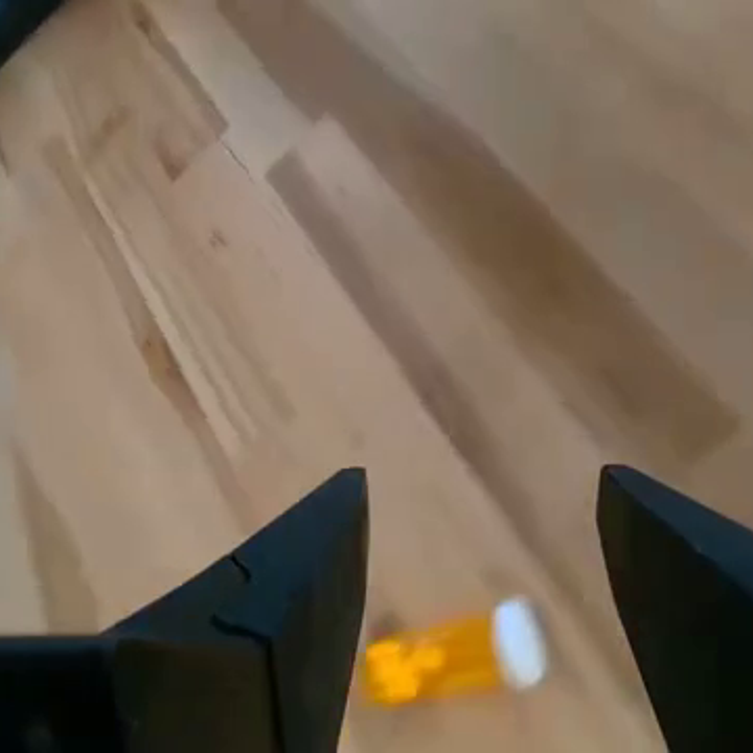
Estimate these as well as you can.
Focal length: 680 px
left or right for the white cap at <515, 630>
Confirmed: right.
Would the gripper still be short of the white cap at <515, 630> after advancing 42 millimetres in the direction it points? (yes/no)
Yes
